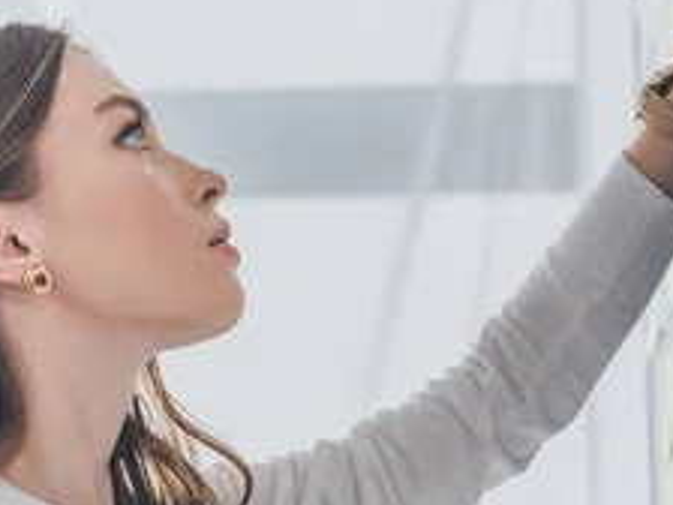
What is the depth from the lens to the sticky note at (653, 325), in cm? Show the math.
Edges: (658, 289), (653, 359)
True size parallel to the image plane ≈ 6.2 cm
Apparent size = √((658 − 653)² + (359 − 289)²) = 70 px
Focal length ≈ 2050 px
Depth = focal length × true size ÷ apparent size = 2050 × 6.2 ÷ 70 = 181.6 cm
